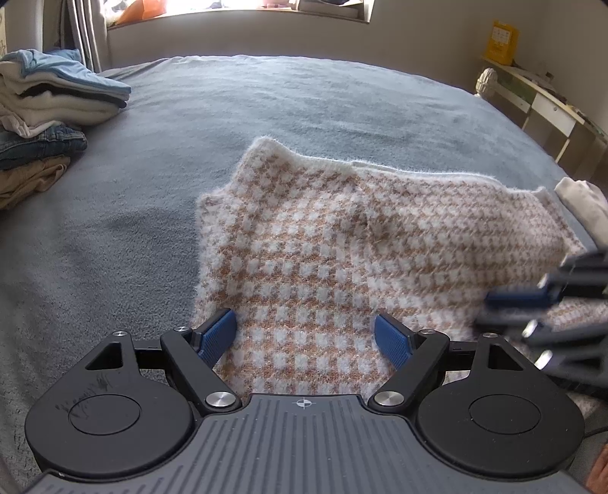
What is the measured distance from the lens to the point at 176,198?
24.7 centimetres

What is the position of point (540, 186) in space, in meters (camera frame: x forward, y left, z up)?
(0.411, -0.469, 0.126)

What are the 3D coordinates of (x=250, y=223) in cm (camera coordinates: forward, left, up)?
(18.6, 3.6, 1.7)

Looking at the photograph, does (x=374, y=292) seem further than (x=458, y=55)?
No

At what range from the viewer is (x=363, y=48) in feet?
4.082

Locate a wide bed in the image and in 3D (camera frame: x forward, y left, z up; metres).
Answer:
[304,99], at (0.456, 0.000, 0.266)

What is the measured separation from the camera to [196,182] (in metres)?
0.267

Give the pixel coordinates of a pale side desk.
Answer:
(540, 103)

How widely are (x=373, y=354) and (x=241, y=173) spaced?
15.9 centimetres

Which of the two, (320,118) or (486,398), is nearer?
(486,398)

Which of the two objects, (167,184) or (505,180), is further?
(505,180)

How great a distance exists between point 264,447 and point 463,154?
49.7cm

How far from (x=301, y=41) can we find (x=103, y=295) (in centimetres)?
152.3

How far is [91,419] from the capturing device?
0.044m

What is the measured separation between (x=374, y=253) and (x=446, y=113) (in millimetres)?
540

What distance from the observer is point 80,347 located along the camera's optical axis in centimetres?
14.4

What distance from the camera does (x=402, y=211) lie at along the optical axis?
0.671 ft

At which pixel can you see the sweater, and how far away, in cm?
(342, 243), 18.8 cm

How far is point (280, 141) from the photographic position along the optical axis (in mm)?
342

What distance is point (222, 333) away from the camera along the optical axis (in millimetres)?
122
